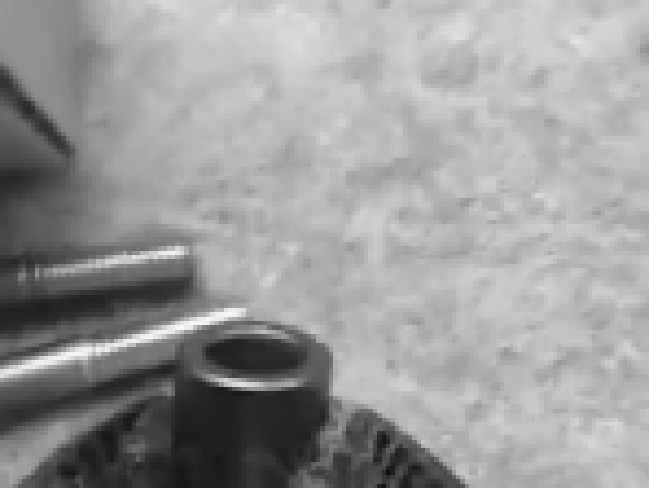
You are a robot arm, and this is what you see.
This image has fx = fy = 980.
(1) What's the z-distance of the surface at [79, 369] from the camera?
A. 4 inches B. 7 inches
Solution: B.
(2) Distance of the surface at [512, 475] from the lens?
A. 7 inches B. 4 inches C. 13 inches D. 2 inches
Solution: A.
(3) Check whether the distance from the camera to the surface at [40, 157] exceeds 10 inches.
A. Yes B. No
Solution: B.
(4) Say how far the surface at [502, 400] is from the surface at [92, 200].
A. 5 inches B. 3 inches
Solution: B.
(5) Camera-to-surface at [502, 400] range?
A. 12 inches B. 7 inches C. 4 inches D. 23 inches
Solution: B.
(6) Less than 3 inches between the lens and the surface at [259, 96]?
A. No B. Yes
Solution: A.
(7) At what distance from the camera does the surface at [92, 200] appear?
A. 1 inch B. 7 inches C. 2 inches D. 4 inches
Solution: B.
